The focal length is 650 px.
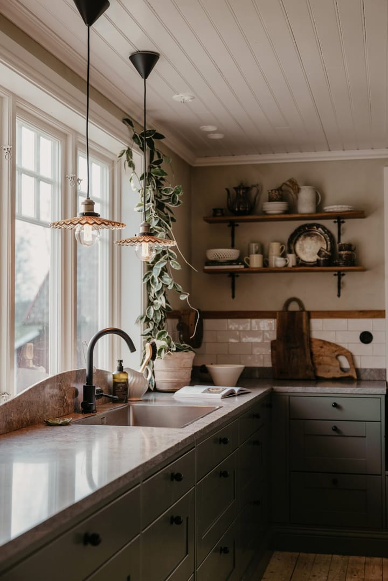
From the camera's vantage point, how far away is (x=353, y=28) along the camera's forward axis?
268cm

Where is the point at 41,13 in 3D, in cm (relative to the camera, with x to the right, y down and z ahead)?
(-58, -106, 250)

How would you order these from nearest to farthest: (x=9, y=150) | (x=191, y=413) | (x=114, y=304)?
(x=9, y=150)
(x=191, y=413)
(x=114, y=304)

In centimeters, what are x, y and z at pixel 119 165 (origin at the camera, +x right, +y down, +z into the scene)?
(-44, -73, 380)

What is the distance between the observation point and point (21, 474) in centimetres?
167

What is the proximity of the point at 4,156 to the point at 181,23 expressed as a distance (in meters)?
0.89

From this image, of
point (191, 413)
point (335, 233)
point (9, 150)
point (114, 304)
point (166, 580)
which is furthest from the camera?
point (335, 233)

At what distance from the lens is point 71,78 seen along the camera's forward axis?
9.69ft

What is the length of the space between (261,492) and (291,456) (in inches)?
16.9

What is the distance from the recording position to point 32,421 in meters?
2.50

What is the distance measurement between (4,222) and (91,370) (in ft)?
2.49

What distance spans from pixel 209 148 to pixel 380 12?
217cm

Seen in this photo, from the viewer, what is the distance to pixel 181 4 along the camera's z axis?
8.11 feet

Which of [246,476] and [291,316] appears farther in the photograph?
[291,316]

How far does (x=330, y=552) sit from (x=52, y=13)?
3.34 meters

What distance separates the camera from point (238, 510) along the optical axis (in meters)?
3.12

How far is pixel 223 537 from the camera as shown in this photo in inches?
110

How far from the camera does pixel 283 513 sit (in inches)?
159

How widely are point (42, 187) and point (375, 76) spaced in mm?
1721

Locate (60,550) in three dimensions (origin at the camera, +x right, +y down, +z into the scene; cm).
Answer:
(-28, 55, 137)

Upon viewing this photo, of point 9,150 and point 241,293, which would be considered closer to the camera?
point 9,150

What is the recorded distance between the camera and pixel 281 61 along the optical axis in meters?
3.02

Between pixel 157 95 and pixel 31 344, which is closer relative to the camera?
pixel 31 344
